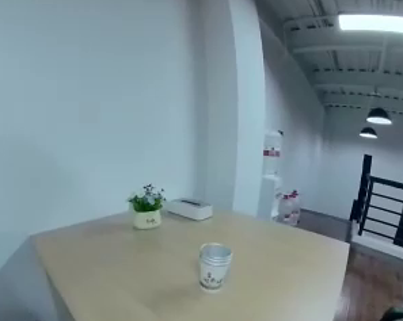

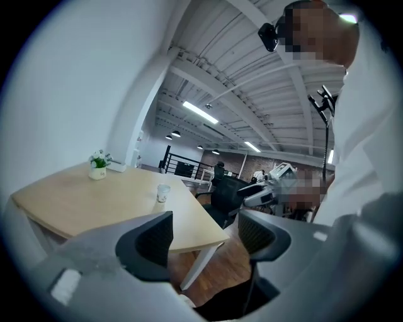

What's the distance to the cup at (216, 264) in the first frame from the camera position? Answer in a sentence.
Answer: The distance from the camera to the cup at (216, 264) in the first frame is 457 mm.
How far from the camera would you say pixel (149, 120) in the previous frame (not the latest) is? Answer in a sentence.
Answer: Along the camera's viewing axis, pixel (149, 120) in the previous frame (not the latest) is 1243 mm out.
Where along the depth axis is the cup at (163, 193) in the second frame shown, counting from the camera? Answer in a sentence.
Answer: The camera is separated from the cup at (163, 193) in the second frame shown by 509 mm.
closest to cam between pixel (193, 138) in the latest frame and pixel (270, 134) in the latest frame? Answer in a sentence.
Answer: Out of pixel (193, 138) in the latest frame and pixel (270, 134) in the latest frame, closest to the camera is pixel (270, 134) in the latest frame.
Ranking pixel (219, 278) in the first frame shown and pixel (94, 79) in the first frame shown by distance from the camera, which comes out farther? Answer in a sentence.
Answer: Given pixel (219, 278) in the first frame shown and pixel (94, 79) in the first frame shown, the farther one from the lens is pixel (94, 79) in the first frame shown.
